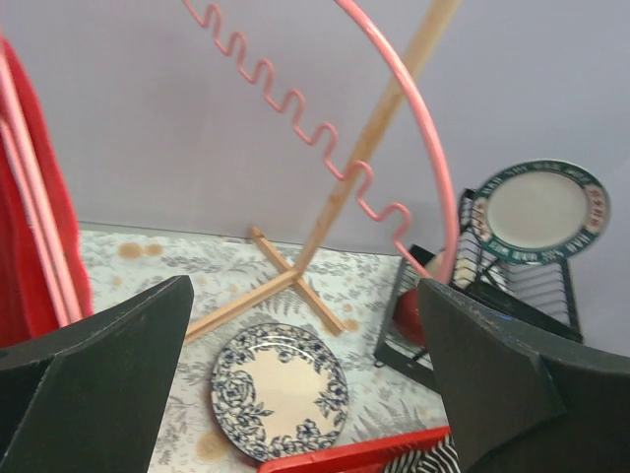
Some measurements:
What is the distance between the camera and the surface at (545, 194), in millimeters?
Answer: 614 millimeters.
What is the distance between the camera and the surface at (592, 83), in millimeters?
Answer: 639 millimeters.
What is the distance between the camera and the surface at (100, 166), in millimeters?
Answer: 630 millimeters.
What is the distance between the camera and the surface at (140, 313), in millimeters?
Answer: 106 millimeters.
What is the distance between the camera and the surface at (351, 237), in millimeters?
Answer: 848 millimeters.
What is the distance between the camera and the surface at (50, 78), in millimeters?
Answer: 515 millimeters.
